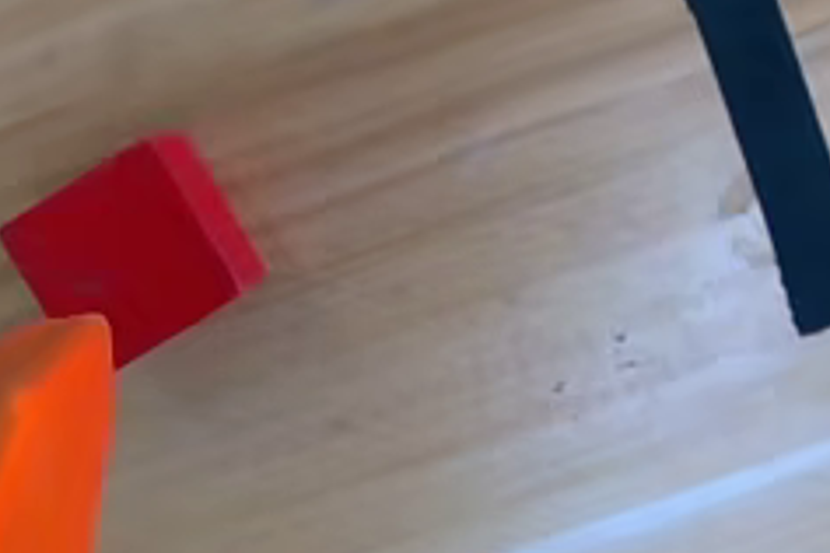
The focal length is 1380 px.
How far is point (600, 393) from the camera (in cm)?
33.8
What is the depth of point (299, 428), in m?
0.340
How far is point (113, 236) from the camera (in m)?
0.294
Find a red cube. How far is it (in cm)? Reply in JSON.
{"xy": [127, 239], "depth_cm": 29.4}
